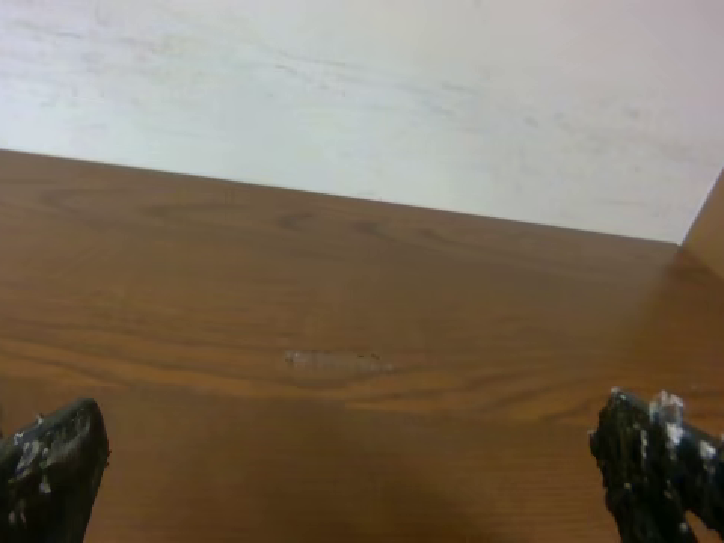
What distance is there between pixel <82, 314> and pixel <142, 255>? [centimeters] Answer: 8.8
the depth at pixel <646, 509>? [centimeters] Answer: 8.5
Is pixel <462, 208> farther from the camera than pixel <463, 435>? Answer: yes
what is distance between pixel <11, 70> and pixel <463, 435>
[centimeters] Answer: 57.6
Where along the depth axis is pixel <82, 314>, counting from the camera? [centimeters] Answer: 34.8
Is the camera closer to pixel <142, 255> than to pixel <11, 70>? Answer: yes
